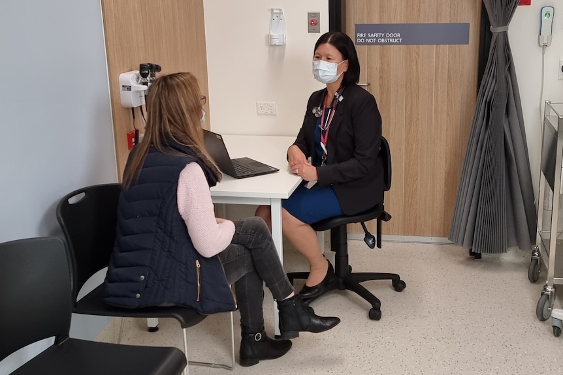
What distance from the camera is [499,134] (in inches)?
131

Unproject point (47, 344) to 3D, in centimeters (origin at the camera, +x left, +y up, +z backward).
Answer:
(84, -56, -228)

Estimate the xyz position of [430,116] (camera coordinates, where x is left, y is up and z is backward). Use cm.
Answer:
(-86, 41, -366)

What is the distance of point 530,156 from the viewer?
11.8 ft

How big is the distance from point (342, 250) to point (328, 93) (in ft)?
2.54

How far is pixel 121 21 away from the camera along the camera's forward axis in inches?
108

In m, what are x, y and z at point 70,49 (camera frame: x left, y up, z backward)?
(0.79, 0.52, -2.37)

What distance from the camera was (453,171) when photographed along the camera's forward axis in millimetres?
3717

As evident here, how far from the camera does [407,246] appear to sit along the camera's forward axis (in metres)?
3.84

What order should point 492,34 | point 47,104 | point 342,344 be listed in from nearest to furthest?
1. point 47,104
2. point 342,344
3. point 492,34

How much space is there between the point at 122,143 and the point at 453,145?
6.29 ft

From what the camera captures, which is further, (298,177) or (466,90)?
(466,90)

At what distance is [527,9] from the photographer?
11.1ft

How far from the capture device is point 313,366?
258 cm

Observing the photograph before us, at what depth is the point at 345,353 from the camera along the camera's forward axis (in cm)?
267

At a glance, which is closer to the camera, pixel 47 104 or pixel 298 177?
pixel 47 104

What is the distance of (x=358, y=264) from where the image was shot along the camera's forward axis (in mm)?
3582

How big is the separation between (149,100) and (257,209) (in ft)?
3.23

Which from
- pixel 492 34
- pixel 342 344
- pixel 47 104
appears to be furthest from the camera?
pixel 492 34

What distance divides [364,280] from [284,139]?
0.96 metres

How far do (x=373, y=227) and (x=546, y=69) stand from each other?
1.34 metres

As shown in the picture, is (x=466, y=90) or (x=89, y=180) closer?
(x=89, y=180)

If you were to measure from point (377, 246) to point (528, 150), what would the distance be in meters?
1.15
